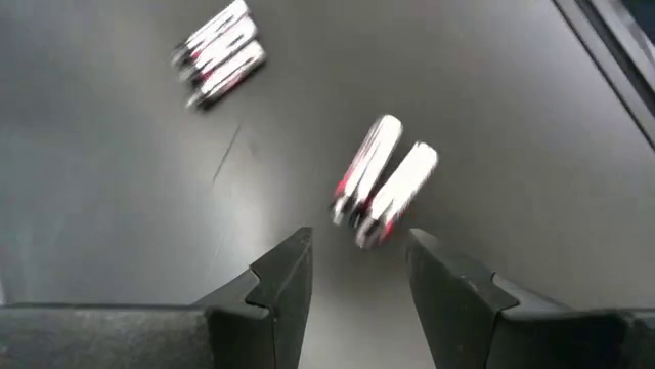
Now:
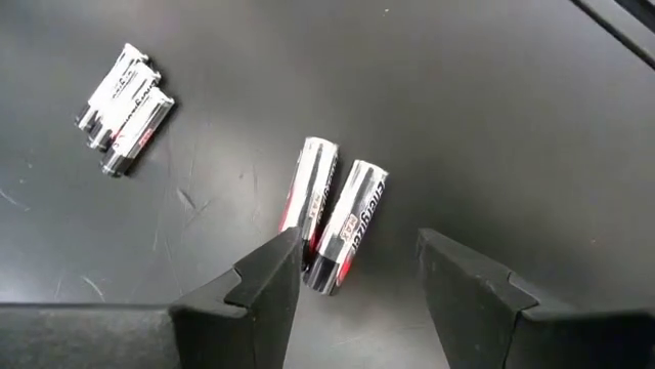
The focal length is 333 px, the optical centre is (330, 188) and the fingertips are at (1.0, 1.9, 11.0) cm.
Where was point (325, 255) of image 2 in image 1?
[373, 217]
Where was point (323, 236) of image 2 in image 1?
[374, 202]
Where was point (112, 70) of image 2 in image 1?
[215, 17]
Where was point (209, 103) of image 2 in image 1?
[291, 64]
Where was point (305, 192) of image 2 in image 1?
[366, 164]
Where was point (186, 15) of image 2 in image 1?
out of view
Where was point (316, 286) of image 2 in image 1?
[361, 240]
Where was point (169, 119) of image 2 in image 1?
[254, 73]
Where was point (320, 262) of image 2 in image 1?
[369, 220]
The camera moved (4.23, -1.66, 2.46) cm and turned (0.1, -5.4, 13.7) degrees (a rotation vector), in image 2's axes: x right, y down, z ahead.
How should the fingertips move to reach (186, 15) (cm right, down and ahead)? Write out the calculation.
In image 1: out of view, so can't triangulate
Estimated depth ≈ 15.1 cm
Right of the camera = (x − centre x) × depth / focal length = (186 − 330) × 15.1 / 333 = -6.5 cm
Down from the camera = (y − centre y) × depth / focal length = (15 − 188) × 15.1 / 333 = -7.8 cm
Offset = (right, down, depth) − fingertips = (-6.5, -7.8, 15.1) − (1.0, 1.9, 11.0) = (-7.5, -9.7, 4.1) cm
If I closed now, would that point be between the fingertips? no
